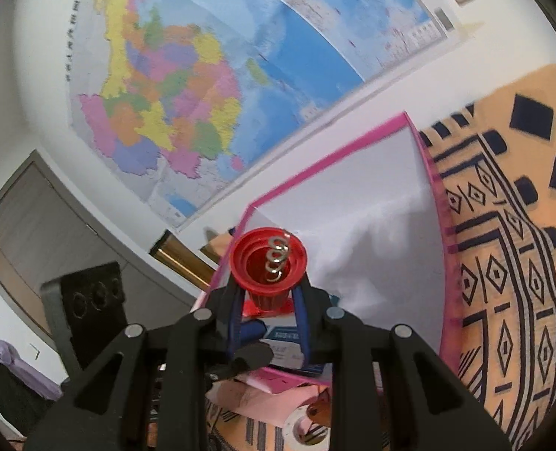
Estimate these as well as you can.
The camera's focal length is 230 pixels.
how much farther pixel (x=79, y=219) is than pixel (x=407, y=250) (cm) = 85.0
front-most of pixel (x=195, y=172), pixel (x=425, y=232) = pixel (x=425, y=232)
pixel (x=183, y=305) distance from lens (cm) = 142.7
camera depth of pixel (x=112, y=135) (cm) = 49.7
